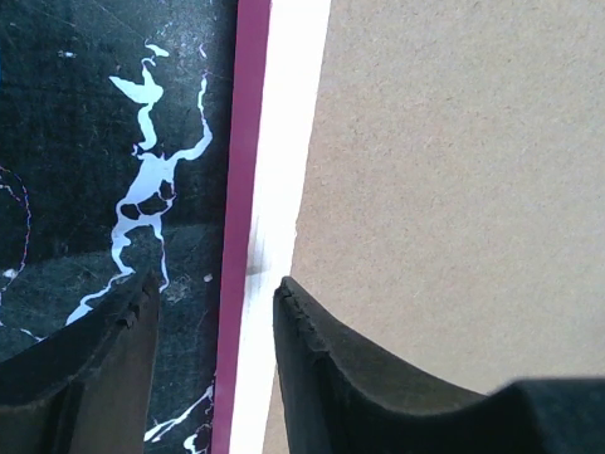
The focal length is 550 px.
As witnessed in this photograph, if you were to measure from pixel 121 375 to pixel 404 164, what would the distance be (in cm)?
11.0

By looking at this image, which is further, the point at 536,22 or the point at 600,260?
the point at 600,260

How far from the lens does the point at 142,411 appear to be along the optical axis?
0.12m

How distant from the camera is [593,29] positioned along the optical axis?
0.567 ft

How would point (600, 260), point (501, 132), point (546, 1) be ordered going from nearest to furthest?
point (546, 1)
point (501, 132)
point (600, 260)

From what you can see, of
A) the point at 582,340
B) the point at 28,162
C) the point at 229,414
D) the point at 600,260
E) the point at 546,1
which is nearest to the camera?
the point at 28,162

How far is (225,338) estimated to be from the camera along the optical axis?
0.19 meters

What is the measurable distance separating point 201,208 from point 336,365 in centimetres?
8.6

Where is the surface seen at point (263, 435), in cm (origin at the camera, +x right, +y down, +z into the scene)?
(-1.6, 8.5, 22.3)

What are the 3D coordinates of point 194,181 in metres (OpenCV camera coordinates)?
(-0.031, -0.013, 0.153)

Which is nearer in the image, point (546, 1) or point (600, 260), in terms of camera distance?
point (546, 1)

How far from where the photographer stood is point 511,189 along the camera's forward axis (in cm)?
20.1

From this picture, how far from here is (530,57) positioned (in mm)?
168

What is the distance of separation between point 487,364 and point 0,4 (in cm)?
25.0

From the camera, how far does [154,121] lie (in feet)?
0.45

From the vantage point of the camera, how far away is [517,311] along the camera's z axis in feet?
0.83

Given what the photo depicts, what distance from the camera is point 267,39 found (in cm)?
12.5

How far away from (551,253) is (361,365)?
0.577 ft

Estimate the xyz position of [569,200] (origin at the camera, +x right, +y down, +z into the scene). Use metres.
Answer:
(0.099, -0.010, 0.220)

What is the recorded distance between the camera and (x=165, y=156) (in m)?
0.14

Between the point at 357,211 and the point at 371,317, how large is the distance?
0.05 meters

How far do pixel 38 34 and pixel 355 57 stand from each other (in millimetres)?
77

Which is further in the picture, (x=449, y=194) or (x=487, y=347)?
(x=487, y=347)
